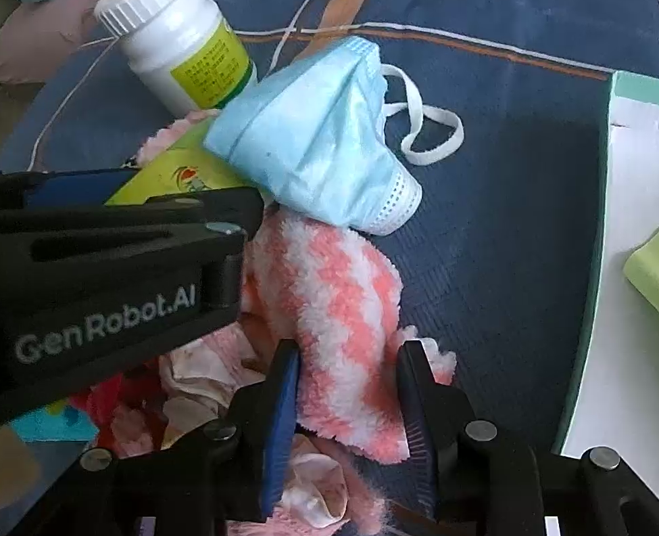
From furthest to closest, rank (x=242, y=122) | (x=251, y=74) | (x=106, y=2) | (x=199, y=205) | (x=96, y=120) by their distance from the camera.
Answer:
(x=96, y=120) > (x=251, y=74) > (x=106, y=2) > (x=242, y=122) > (x=199, y=205)

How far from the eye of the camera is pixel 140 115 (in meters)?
0.248

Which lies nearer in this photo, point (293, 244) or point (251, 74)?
point (293, 244)

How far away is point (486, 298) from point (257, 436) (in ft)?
0.305

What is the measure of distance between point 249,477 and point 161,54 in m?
0.188

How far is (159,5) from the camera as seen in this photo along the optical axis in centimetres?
15.2

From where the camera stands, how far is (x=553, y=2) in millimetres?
178

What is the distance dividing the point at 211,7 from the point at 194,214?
149mm

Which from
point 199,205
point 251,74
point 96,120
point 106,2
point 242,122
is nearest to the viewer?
point 199,205

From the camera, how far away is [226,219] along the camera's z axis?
0.118 meters

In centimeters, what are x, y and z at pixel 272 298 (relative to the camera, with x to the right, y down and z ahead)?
(-1.7, 0.9, 12.4)

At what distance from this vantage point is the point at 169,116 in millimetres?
238

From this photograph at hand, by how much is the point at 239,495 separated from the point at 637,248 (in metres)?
0.147

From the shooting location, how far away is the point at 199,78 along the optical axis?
0.623ft

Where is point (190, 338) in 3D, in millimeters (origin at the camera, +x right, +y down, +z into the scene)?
(-23, 12, 67)

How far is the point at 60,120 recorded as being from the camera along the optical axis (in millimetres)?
284

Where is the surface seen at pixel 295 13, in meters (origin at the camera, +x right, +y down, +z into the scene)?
(-0.024, -0.167, 0.238)

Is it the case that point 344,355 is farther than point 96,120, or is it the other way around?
point 96,120

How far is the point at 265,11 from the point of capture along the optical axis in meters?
0.252

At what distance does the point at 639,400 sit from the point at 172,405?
0.148m

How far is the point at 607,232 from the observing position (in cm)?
12.8

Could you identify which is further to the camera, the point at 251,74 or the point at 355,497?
the point at 251,74
